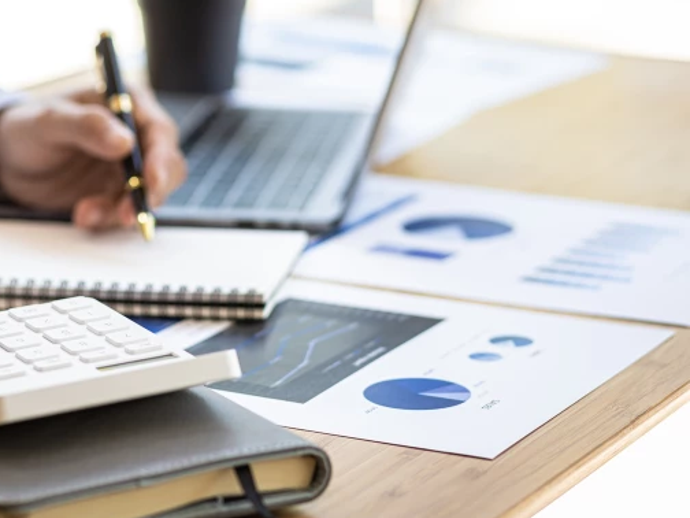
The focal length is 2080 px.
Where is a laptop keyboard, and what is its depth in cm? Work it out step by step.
Position in the image: (260, 158)
Edge pixels: (170, 196), (359, 117)
Size in pixels = √((359 - 170)² + (196 - 117)²) = 205 px
Physical size ≈ 12.9 cm
Depth = focal length · physical size / size in pixels = 2080 · 12.9 / 205 = 130.9 cm
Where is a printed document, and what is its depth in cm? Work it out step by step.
Position in the image: (419, 367)
Edge pixels: (160, 335), (661, 343)
Size in pixels = √((661 - 160)² + (343 - 335)²) = 501 px
Physical size ≈ 23.4 cm
Depth = focal length · physical size / size in pixels = 2080 · 23.4 / 501 = 97.1 cm
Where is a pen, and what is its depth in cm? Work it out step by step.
Position in the image: (128, 117)
Edge pixels: (103, 32), (149, 240)
Size in pixels = √((149 - 103)² + (240 - 32)²) = 213 px
Physical size ≈ 12.4 cm
Depth = focal length · physical size / size in pixels = 2080 · 12.4 / 213 = 121.1 cm
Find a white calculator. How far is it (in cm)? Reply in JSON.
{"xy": [34, 363], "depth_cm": 85.9}
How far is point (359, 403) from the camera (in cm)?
93.2
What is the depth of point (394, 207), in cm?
122.0
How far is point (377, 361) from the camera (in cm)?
97.7
